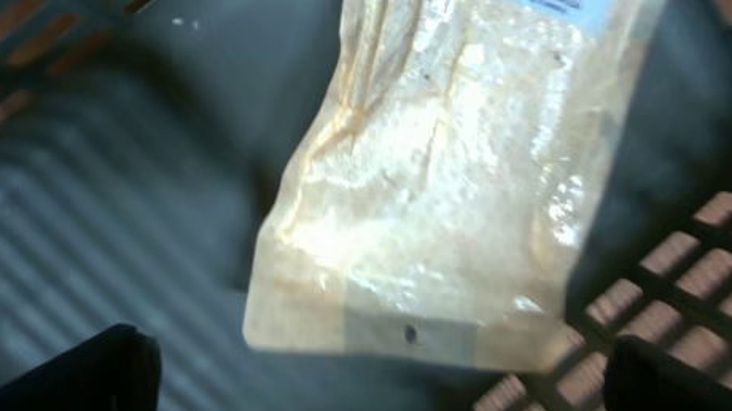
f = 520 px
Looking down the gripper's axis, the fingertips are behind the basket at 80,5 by 3.9 in.
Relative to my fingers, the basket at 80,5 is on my left.
